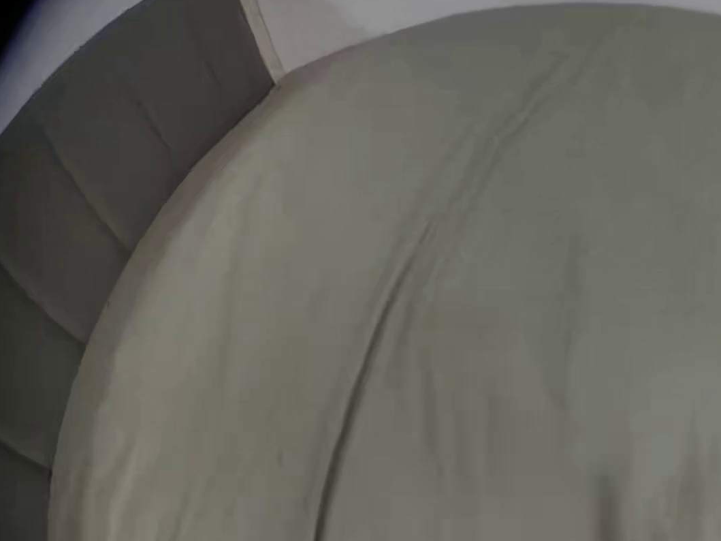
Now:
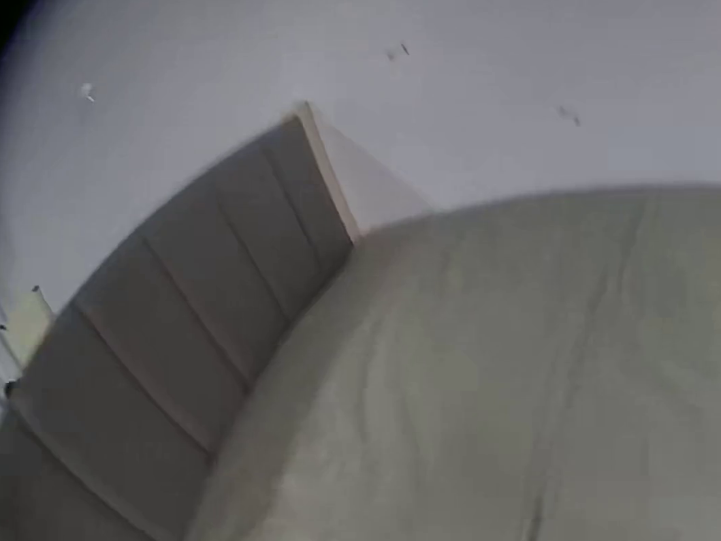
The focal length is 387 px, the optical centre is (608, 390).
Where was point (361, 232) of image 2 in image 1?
[285, 71]
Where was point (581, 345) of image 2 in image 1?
[504, 128]
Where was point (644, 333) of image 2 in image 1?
[607, 116]
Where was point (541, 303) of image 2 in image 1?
[461, 91]
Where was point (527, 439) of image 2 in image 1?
[377, 256]
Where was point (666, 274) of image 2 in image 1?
[652, 68]
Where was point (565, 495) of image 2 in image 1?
[413, 350]
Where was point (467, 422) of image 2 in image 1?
[305, 241]
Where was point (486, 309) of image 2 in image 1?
[386, 107]
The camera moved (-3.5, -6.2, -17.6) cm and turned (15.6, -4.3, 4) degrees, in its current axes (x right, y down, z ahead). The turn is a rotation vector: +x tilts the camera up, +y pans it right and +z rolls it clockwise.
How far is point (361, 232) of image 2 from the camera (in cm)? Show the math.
In image 1: (285, 71)
Lens distortion: too large to triangulate
Depth ≈ 81.0 cm
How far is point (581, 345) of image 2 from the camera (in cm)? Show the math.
In image 1: (504, 128)
Lens distortion: too large to triangulate
Depth ≈ 45.8 cm
